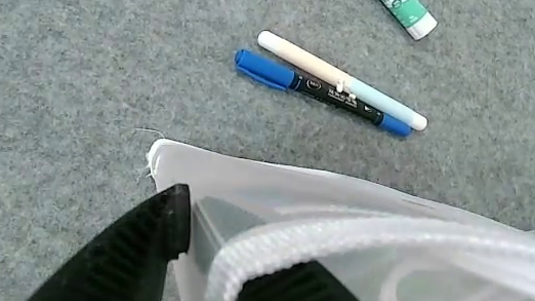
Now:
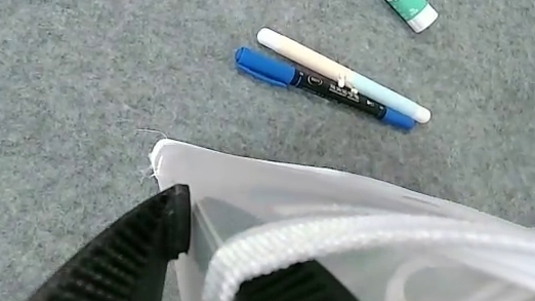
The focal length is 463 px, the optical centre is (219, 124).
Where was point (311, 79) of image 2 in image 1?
[309, 83]
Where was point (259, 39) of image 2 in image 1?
[260, 42]
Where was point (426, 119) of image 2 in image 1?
[423, 127]
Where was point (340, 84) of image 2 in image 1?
[339, 89]
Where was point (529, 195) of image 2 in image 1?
[521, 205]
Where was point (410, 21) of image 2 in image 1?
[409, 28]
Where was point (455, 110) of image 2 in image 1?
[451, 118]
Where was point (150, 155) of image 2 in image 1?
[147, 155]
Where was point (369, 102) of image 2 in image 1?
[367, 107]
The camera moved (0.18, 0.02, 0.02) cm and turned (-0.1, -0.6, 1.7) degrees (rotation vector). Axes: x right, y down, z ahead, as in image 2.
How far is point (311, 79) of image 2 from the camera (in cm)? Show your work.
In image 1: (309, 83)
Lens distortion: small
Corrected for the turn = (309, 83) rotated by (0.1, 0.6, -1.7) degrees = (313, 79)
Disparity in x = 313 - 311 = 2 px, too small to triangulate
Estimated depth: about 29.5 cm
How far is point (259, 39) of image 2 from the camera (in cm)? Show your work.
In image 1: (260, 42)
Lens distortion: small
Corrected for the turn = (260, 42) rotated by (0.1, 0.6, -1.7) degrees = (262, 40)
Disparity in x = 262 - 259 = 3 px, too small to triangulate
Estimated depth: about 28.7 cm
